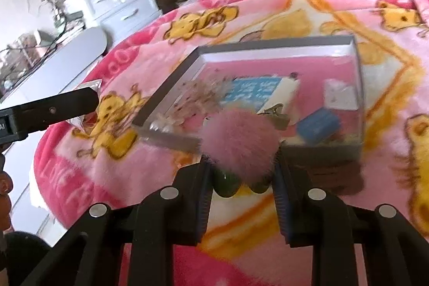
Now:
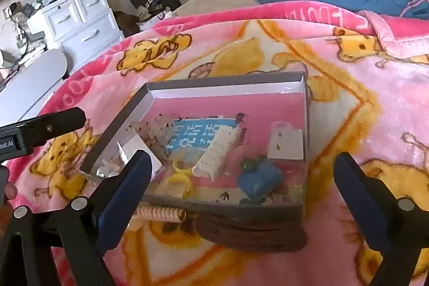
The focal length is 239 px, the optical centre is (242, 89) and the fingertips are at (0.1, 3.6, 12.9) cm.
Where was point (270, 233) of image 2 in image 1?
[329, 176]
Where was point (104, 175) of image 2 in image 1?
[157, 129]
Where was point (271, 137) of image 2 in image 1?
[325, 92]
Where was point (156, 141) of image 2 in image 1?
[212, 96]
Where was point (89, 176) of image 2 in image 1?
[141, 130]
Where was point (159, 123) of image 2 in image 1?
[214, 79]
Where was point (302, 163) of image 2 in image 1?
[356, 113]
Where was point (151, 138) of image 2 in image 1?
[207, 94]
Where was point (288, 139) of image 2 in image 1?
[342, 93]
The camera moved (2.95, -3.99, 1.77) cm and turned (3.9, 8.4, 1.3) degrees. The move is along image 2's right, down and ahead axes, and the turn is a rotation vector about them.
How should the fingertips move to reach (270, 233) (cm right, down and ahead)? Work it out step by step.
Match in image 1: (329, 176)
Lens distortion: too large to triangulate
Depth: about 19.4 cm
Right of the camera: about 2.7 cm
Down from the camera: about 13.5 cm
From the fingertips = (right, down, depth) - fingertips = (2.7, 13.5, 19.4) - (0.1, 3.6, 12.9) = (2.6, 9.9, 6.5) cm
Between the fingers? no
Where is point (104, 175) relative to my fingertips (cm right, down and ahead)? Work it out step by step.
Match in image 1: (157, 129)
Lens distortion: too large to triangulate
Depth: about 27.0 cm
Right of the camera: about -18.9 cm
Down from the camera: about 11.7 cm
From the fingertips = (right, down, depth) - fingertips = (-18.9, 11.7, 27.0) - (0.1, 3.6, 12.9) = (-19.0, 8.1, 14.1) cm
Between the fingers? no
